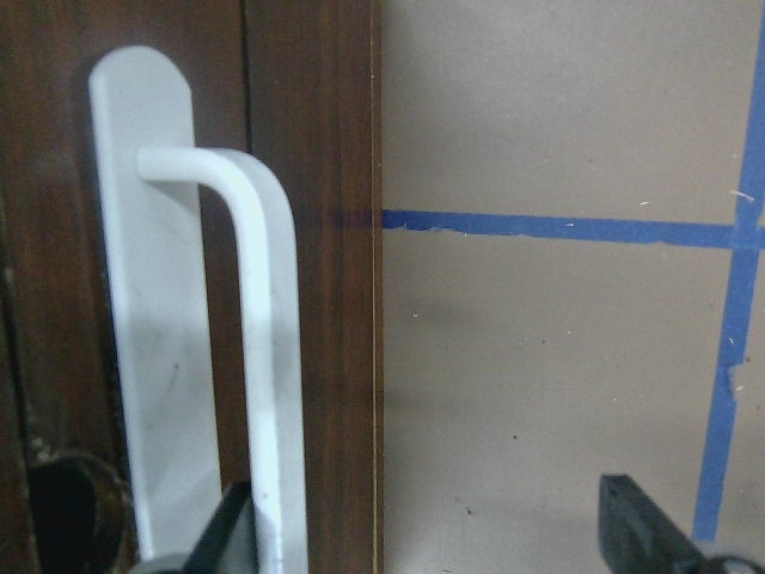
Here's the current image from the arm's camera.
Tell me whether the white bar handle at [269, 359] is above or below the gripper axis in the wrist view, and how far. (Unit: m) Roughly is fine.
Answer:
up: 0.05m
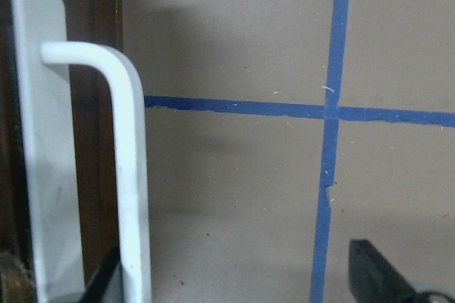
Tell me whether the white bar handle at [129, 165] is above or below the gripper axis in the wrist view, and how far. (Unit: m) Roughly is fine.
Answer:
up: 0.04m
